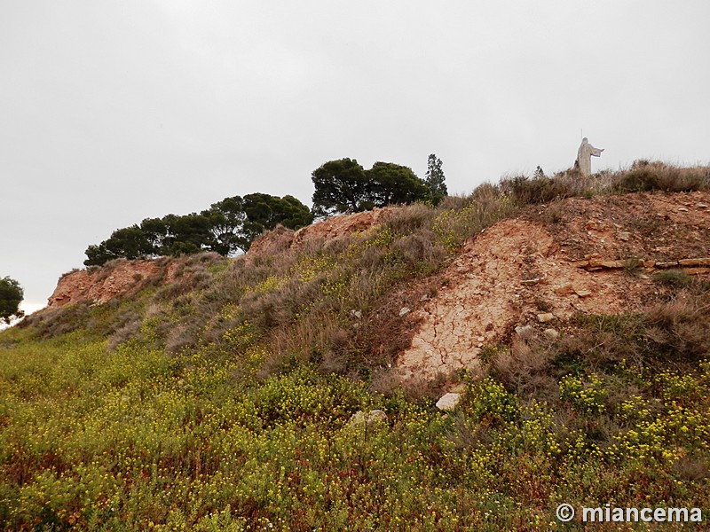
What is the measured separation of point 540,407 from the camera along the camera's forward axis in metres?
4.17

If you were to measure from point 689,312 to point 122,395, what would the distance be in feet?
30.3

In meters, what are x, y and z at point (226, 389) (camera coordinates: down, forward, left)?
(2.21, 5.85, 2.29)

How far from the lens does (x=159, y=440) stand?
4.06 metres

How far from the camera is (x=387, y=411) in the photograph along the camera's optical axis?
4.86 m

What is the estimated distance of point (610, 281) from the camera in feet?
18.5

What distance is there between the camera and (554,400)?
420cm

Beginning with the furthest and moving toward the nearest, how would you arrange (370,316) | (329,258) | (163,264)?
(163,264), (329,258), (370,316)

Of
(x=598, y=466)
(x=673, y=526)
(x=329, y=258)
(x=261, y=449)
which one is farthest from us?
(x=329, y=258)

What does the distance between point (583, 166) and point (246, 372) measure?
1205cm

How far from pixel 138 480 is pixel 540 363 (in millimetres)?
5043

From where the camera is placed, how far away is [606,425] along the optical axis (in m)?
3.71

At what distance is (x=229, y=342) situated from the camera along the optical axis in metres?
7.91

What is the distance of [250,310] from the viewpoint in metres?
8.76

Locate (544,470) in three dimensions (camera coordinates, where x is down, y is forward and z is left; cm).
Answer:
(208, 334, -193)

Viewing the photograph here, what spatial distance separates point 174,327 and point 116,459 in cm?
742

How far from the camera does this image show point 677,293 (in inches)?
197

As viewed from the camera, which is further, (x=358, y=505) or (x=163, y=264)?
(x=163, y=264)

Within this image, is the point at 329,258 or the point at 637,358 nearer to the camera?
the point at 637,358

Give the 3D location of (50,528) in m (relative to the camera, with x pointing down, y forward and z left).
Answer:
(2.18, 2.72, 2.53)

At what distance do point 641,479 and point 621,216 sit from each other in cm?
568

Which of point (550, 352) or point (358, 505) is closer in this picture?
point (358, 505)

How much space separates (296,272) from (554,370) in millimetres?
7499
